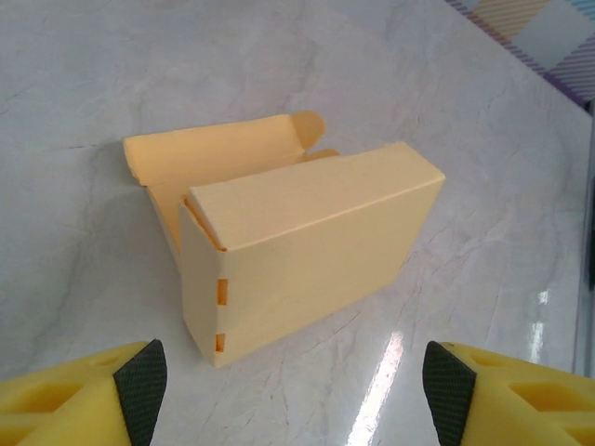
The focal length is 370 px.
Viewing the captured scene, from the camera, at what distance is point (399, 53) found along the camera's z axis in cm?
47.0

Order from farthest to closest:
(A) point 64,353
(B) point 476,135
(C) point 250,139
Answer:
(B) point 476,135 > (C) point 250,139 > (A) point 64,353

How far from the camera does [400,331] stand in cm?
28.9

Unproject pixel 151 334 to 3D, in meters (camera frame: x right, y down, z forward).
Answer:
(-0.087, 0.068, 0.225)

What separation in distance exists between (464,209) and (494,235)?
0.136ft

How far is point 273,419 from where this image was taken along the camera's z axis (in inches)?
9.01

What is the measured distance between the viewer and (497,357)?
78 millimetres

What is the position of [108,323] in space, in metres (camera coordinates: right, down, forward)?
(-0.111, 0.060, 0.219)

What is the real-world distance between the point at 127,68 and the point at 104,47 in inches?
1.07

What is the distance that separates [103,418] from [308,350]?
204 mm

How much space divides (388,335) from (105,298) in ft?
0.667

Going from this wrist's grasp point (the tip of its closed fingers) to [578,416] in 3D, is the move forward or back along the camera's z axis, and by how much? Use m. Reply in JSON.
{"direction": "back", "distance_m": 0.035}

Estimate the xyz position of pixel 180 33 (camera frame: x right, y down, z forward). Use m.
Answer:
(-0.107, -0.182, 0.347)

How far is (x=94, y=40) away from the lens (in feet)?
1.009

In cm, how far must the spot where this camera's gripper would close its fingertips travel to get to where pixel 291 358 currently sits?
16.7

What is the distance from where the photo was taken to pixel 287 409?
0.234 meters

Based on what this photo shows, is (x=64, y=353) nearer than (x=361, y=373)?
Yes

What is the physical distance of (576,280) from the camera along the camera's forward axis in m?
0.397

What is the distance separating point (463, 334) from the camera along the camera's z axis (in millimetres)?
310

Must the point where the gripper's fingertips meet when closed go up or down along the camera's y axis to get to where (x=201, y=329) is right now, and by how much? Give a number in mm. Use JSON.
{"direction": "down", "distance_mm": 23}

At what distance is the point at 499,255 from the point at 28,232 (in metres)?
0.404

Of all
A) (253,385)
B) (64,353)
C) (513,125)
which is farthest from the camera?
(513,125)

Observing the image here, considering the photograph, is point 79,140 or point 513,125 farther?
point 513,125

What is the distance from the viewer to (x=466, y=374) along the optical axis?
72 mm

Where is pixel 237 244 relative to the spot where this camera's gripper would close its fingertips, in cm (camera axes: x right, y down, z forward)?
(-2.3, -2.7, 5.8)

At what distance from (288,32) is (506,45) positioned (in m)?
0.472

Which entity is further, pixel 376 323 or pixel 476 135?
pixel 476 135
